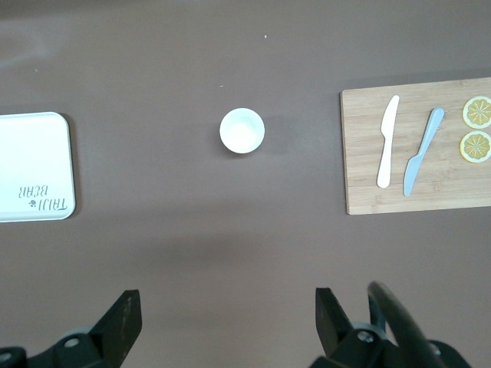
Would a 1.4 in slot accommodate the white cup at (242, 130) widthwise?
no
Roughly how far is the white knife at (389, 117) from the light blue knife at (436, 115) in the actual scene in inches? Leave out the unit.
3.3
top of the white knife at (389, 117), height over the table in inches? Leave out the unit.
0.6
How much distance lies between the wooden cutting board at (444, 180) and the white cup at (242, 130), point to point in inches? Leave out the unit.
15.4
